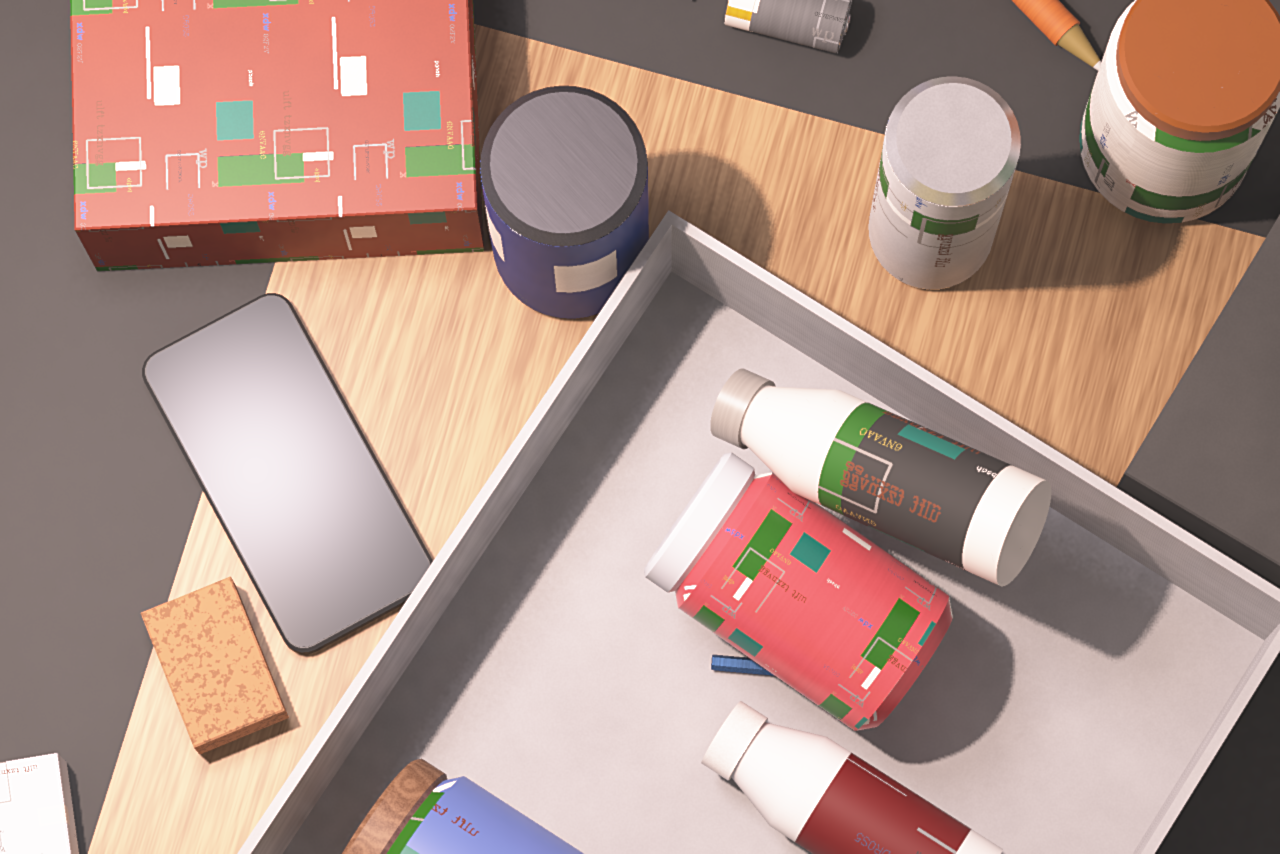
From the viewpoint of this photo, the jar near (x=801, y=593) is 5.0 feet away.
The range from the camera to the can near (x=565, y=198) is 5.0 feet.
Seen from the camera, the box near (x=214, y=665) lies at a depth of 5.2 feet.
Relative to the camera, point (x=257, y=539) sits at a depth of 5.2 feet.
